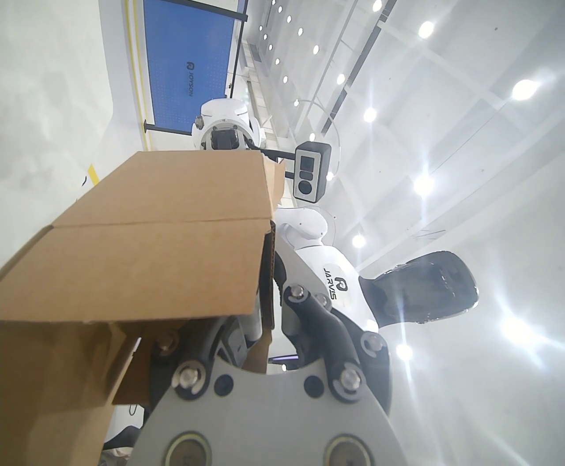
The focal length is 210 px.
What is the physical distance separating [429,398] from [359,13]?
25.069ft

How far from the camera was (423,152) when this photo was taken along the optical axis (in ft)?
13.079

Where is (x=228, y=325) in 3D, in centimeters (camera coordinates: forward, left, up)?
(8.1, 1.6, -3.4)

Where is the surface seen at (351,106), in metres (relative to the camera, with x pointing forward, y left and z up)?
(5.008, -1.969, 3.166)

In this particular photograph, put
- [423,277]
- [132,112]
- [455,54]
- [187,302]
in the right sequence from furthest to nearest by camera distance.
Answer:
[455,54]
[132,112]
[423,277]
[187,302]

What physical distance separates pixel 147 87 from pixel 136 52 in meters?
0.390

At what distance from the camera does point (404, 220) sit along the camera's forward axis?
437.0cm

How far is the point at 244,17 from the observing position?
2.085 meters

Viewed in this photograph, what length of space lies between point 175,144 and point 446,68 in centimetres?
477.0

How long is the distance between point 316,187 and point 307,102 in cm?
695.0

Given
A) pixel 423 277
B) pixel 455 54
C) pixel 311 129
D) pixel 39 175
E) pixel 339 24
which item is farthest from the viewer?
pixel 311 129

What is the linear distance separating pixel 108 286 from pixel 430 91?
5415mm

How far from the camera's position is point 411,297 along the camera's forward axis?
1.687 feet

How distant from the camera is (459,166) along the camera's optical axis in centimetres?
362.2

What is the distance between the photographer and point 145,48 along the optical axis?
2.161 metres

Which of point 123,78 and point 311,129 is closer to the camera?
point 123,78

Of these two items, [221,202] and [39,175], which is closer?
[221,202]

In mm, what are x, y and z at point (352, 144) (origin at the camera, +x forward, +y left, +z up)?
(5114, -2033, 2278)

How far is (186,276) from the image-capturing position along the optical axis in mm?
71

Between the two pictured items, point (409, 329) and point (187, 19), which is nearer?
point (187, 19)

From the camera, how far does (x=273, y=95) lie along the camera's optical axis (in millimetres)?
6843

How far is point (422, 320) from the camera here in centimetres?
51.0

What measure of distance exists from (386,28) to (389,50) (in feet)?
1.413
